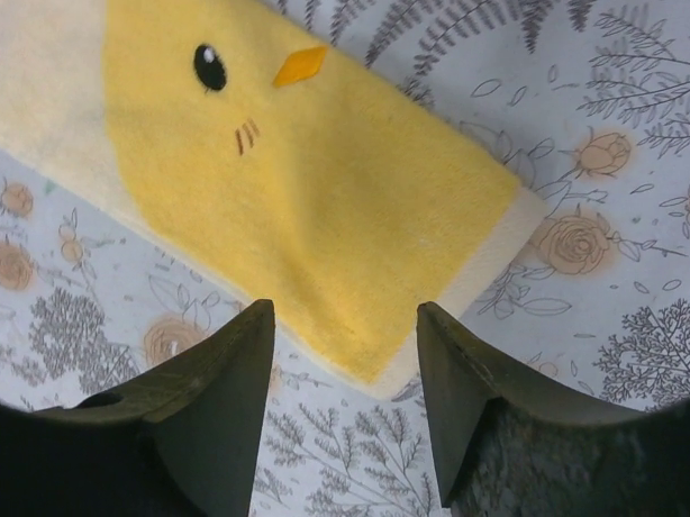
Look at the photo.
What's the horizontal offset of the floral table cover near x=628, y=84 from the tool tip in this view? Right by 112 mm
The distance from the gripper fingertips to the cloth near x=308, y=188 is what? Approx. 88 mm
Along the gripper's pointing direction, would the floral table cover lie beyond a 50 mm advance? Yes
